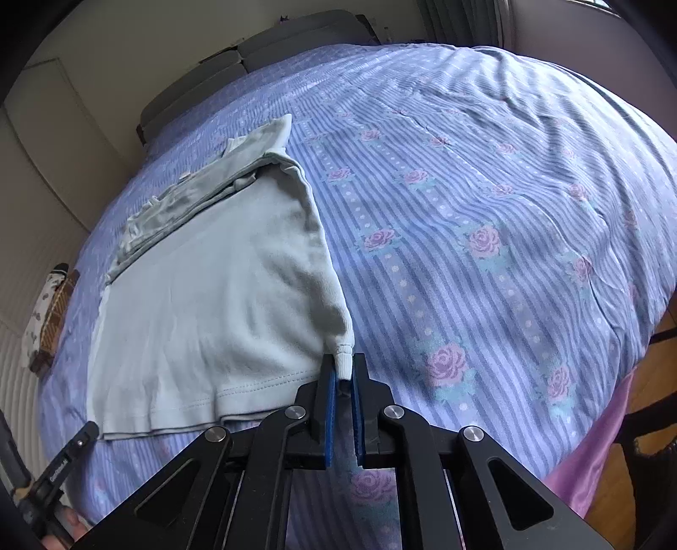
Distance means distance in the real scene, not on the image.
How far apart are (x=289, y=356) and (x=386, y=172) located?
16.1 cm

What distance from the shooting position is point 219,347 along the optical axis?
0.16 m

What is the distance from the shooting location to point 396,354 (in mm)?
121

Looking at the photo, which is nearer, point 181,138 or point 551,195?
point 551,195

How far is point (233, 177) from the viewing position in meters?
0.24

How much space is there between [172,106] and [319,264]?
2.07 meters

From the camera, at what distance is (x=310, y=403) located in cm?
8.6

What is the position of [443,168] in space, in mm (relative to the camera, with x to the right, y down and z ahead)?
(82, -100, 185)

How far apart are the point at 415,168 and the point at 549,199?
0.11m

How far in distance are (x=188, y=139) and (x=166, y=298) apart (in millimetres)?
679

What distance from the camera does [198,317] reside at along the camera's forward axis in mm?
178

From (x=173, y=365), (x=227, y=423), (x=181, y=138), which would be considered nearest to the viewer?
(x=227, y=423)

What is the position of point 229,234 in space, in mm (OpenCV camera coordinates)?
(-102, -51, 215)

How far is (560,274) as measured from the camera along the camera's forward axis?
109 mm

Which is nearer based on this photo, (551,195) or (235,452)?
(235,452)

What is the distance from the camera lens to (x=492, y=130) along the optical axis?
198mm

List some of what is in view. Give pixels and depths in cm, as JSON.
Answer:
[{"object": "shirt", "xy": [220, 305], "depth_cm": 17.5}]

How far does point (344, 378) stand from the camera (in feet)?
0.36
